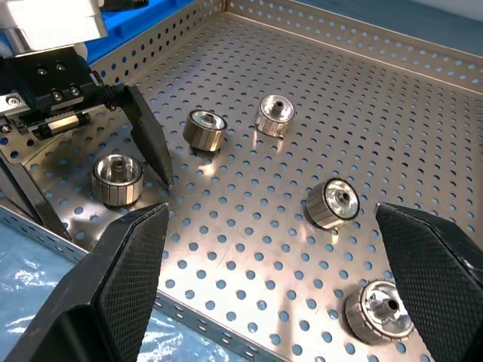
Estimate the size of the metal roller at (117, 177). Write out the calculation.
Real span ≈ 4.0 cm
Edge pixels: (117, 154), (117, 206)
Span in pixels = 206 - 154 = 52 px
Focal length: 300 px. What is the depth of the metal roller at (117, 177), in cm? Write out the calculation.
Depth = focal length * real span / span in pixels = 300 * 4.0 / 52 = 23.1 cm
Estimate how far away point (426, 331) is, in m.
0.074
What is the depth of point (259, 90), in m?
0.339
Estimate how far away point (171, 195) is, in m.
0.240
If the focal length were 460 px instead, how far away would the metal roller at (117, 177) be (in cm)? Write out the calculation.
Depth = focal length * real span / span in pixels = 460 * 4.0 / 52 = 35.4 cm
